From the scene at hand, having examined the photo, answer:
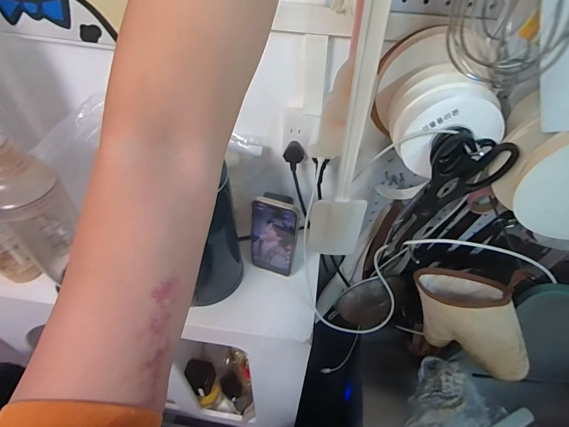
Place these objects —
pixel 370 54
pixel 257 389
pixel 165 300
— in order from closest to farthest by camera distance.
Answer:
pixel 165 300
pixel 370 54
pixel 257 389

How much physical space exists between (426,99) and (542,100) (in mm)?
99

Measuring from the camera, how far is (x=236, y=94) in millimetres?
203

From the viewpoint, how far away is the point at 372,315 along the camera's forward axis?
65.0 cm

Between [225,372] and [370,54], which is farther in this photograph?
[225,372]

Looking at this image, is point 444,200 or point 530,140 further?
point 444,200

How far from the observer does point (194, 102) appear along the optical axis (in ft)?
0.586

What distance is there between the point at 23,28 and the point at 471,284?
2.471 feet

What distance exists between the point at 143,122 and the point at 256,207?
1.240 feet

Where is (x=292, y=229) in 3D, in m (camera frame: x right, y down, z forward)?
(0.013, 0.026, 0.552)

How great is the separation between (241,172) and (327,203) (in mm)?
263

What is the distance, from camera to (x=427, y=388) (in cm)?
69.7

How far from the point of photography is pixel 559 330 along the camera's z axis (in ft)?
2.163

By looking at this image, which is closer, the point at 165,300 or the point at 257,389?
the point at 165,300

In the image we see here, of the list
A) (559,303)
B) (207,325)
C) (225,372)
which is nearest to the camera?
(207,325)

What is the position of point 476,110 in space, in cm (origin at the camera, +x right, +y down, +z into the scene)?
(19.3, -10.3, 34.8)

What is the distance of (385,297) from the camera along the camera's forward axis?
636mm

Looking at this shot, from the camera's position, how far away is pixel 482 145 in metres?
0.365

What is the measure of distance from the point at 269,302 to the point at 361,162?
288mm

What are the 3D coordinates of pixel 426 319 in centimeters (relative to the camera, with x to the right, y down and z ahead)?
(24.1, 18.1, 58.7)

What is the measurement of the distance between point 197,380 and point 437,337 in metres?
0.700

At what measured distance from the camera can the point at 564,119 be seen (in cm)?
31.0

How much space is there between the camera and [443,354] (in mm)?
730
